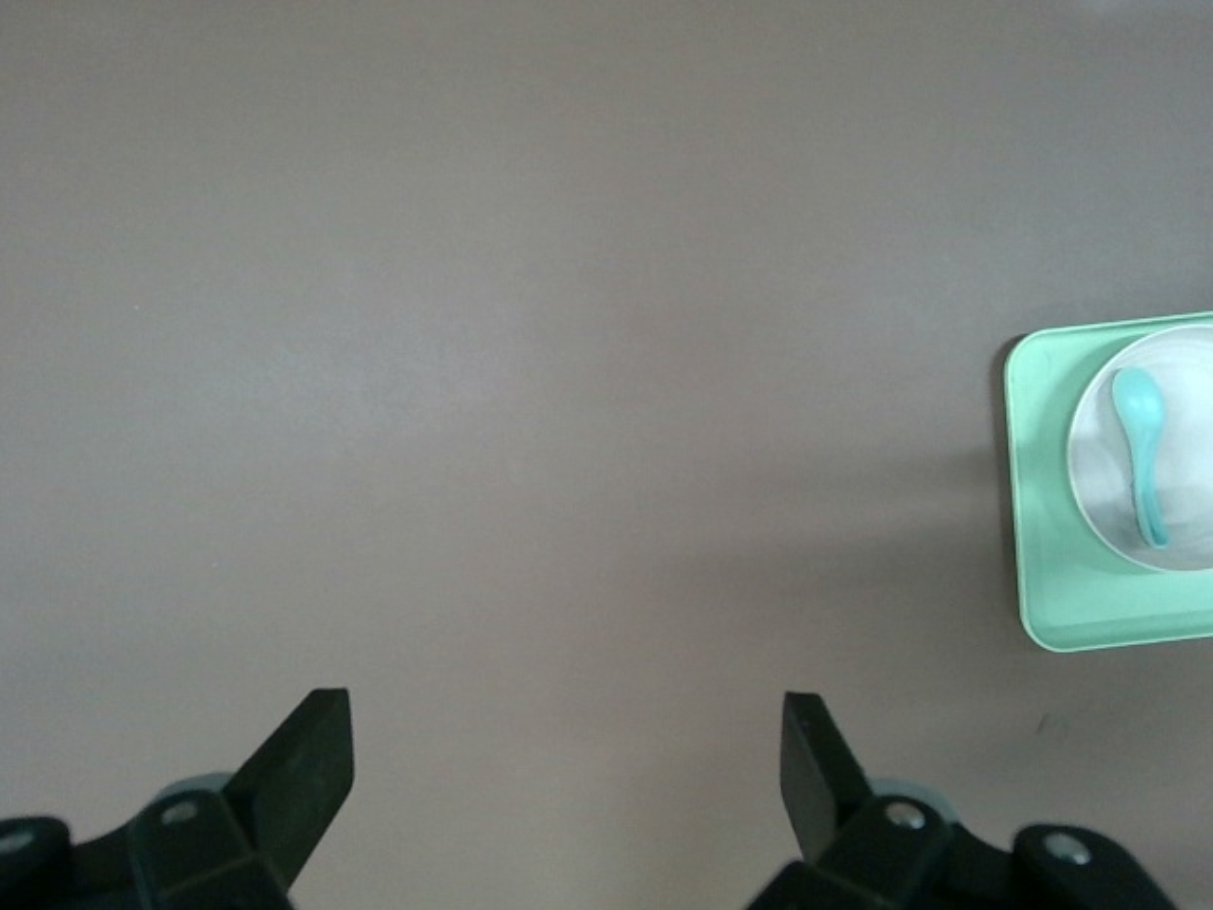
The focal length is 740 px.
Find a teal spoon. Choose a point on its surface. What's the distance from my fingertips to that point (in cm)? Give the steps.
Where the fingertips would meet: pixel (566, 740), depth ≈ 16.4 cm
Teal spoon: pixel (1134, 389), depth ≈ 57.2 cm
Ahead = object depth - fingertip depth = 57.2 - 16.4 = 40.8 cm
Right of the fingertips ≈ 42.1 cm
Down from the fingertips ≈ -12.0 cm
Straight-line distance = √(ahead² + right² + down²) = √(40.8² + 42.1² + (-12.0)²) = 59.8 cm
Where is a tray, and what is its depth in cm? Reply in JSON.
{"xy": [1085, 598], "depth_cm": 60.1}
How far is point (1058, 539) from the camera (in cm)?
59.6
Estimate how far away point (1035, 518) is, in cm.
59.5
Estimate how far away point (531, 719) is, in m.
0.610
